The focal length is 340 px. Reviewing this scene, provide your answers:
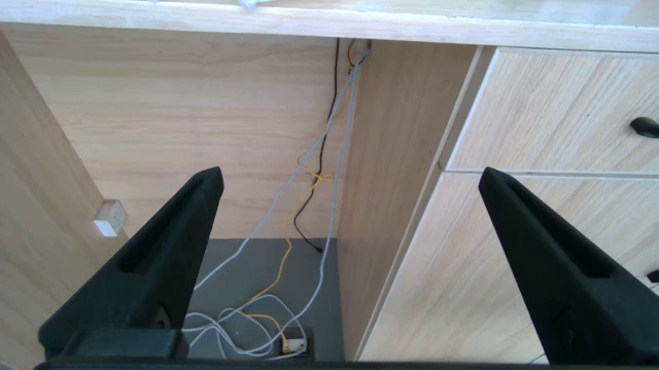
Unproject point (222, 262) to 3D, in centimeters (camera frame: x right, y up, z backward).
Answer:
(-33.1, -21.4, -110.5)

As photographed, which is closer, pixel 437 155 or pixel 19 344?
pixel 437 155

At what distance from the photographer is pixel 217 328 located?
3.229 feet

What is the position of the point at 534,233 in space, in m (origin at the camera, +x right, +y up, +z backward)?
(0.060, -0.011, -0.097)

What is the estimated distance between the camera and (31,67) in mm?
710

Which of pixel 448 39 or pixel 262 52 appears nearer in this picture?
pixel 448 39

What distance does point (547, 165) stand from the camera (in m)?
0.359

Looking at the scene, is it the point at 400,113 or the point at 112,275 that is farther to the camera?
the point at 400,113

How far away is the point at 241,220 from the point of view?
110.3 centimetres

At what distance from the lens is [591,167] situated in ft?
1.194

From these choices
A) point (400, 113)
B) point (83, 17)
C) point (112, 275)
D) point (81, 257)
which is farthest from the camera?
point (81, 257)

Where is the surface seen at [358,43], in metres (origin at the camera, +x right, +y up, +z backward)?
(0.066, 0.302, -0.669)

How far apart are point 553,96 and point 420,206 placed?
171 mm

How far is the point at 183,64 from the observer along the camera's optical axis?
28.40 inches

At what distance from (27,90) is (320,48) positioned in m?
0.625

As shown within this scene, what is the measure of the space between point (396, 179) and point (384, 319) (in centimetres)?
26.2

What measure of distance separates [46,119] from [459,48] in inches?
35.11

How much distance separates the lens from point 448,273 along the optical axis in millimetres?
486

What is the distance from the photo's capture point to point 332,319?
101.7 cm

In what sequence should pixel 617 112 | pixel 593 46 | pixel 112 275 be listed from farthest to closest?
pixel 617 112, pixel 593 46, pixel 112 275

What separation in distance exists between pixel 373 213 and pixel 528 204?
1.679ft

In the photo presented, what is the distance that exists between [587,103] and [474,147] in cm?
9.8

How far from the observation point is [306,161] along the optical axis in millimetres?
916
